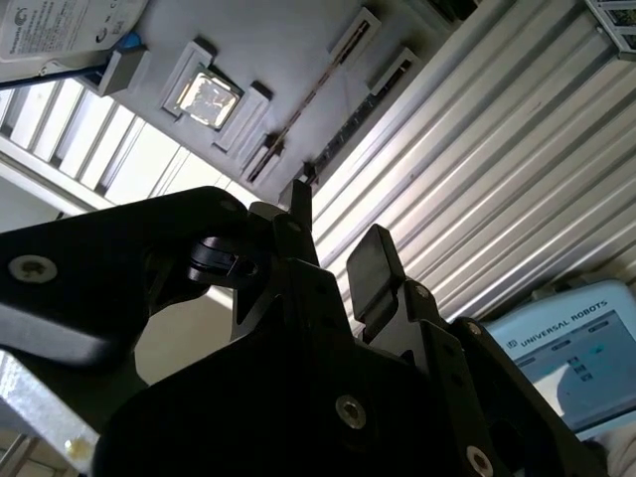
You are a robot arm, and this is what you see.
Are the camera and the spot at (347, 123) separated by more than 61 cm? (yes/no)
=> no
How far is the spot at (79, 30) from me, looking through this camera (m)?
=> 0.204 m
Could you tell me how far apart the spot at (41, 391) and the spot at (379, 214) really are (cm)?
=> 29.8 cm
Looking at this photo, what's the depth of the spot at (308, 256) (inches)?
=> 4.2 in
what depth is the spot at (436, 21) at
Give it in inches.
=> 10.2 in
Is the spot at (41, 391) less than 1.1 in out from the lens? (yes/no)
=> no
